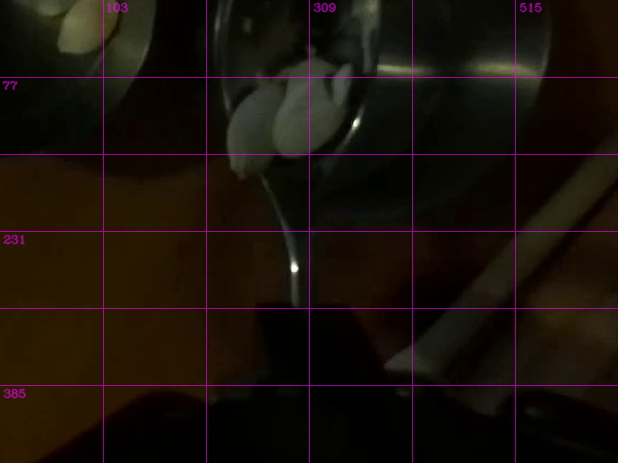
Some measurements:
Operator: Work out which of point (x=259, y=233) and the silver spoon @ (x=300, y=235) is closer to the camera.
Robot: the silver spoon @ (x=300, y=235)
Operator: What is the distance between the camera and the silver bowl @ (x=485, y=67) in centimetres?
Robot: About 22.0 centimeters from the camera.
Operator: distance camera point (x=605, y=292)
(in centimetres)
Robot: Roughly 27.9 centimeters from the viewpoint.
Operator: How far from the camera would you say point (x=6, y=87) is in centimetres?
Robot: 19.6 centimeters from the camera.
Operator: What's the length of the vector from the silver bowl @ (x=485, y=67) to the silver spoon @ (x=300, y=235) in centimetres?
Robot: roughly 8.1 centimeters
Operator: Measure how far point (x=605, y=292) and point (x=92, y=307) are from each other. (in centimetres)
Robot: About 16.6 centimeters, straight-line.
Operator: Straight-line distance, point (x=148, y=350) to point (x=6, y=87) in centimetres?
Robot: They're about 9.6 centimeters apart.
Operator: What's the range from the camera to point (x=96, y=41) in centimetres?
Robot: That's 20.5 centimeters.
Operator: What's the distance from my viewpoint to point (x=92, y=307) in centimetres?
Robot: Close to 23.5 centimeters.
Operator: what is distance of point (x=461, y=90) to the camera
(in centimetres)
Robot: Looks like 22.4 centimeters.
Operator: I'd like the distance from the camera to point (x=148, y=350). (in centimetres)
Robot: Around 24.8 centimeters.
